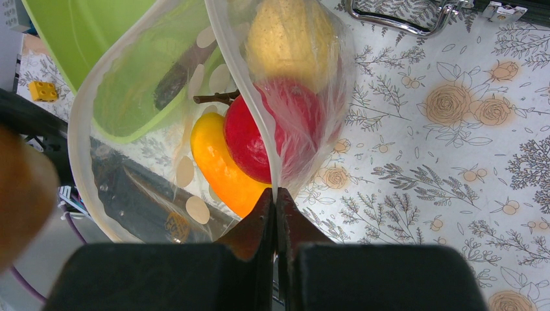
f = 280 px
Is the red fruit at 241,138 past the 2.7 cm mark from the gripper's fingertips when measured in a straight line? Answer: Yes.
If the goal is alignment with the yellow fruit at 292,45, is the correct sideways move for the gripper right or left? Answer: Right.
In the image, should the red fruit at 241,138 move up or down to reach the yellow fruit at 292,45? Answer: Up.
